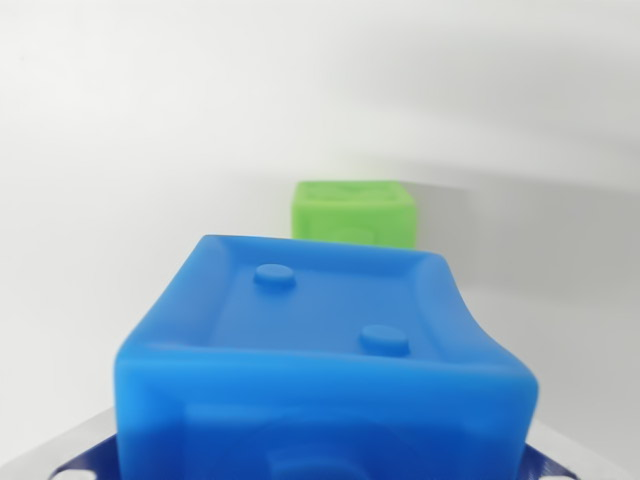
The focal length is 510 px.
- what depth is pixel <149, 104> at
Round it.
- Somewhere near 25 centimeters.
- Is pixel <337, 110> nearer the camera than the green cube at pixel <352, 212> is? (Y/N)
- N
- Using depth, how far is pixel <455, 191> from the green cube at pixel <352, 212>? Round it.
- Best guess: 7 centimeters.
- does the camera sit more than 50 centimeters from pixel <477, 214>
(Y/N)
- N
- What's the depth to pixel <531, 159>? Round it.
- 26 centimeters from the camera.
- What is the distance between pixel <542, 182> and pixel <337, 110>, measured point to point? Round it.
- Around 11 centimeters, point to point.
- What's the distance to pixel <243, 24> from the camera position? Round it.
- I'd say 24 centimeters.
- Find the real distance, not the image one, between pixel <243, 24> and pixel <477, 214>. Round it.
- Best guess: 15 centimeters.
